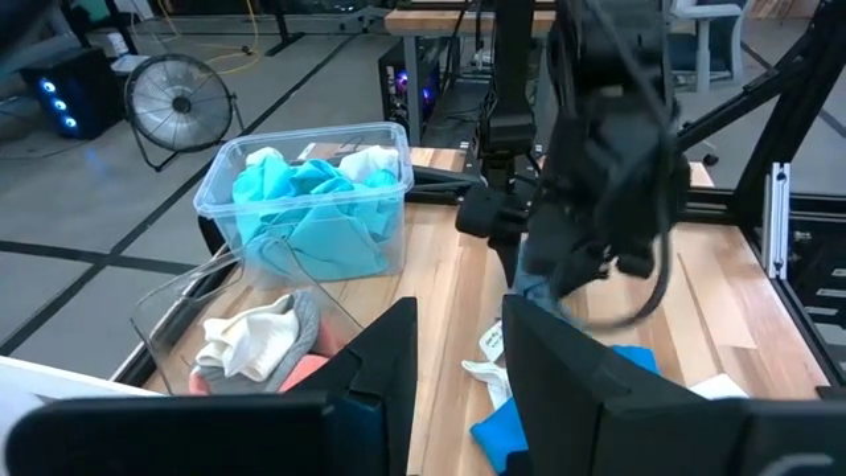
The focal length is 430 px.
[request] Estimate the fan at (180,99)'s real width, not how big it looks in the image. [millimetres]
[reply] The fan at (180,99): about 531 millimetres.
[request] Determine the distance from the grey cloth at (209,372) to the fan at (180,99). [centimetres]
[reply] 246.4 centimetres or so.
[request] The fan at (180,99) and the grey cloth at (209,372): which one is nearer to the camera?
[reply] The grey cloth, by the look of it.
